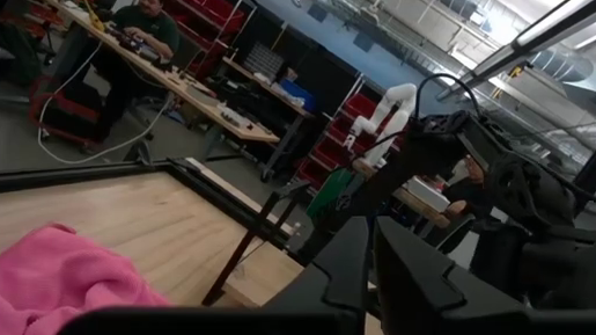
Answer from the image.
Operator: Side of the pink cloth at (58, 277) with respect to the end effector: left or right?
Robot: Should be left.
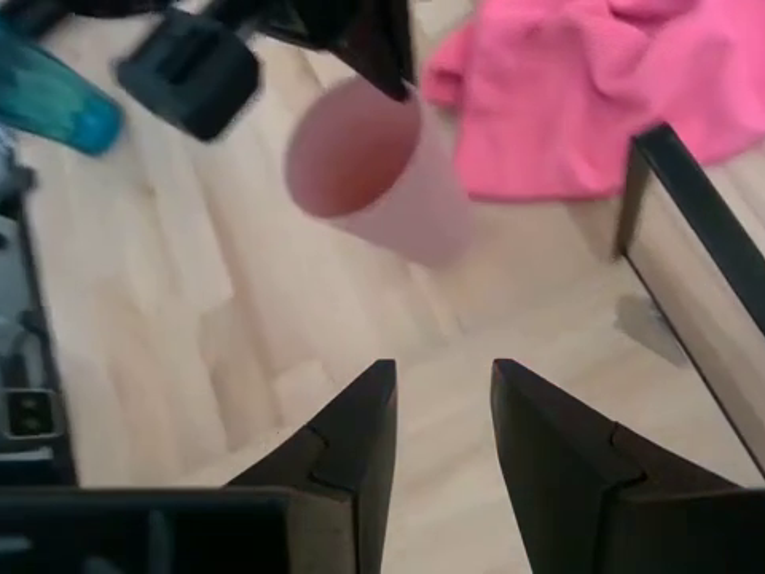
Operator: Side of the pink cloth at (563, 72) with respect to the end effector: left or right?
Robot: Should be right.
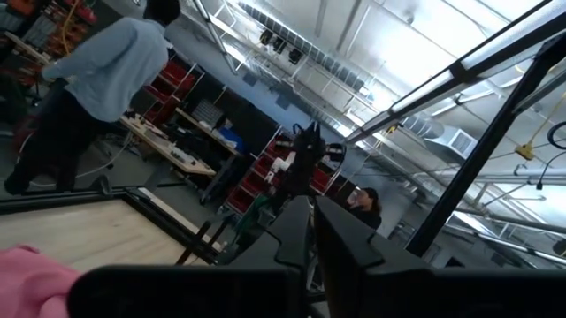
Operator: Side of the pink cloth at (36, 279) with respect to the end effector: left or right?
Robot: Should be left.
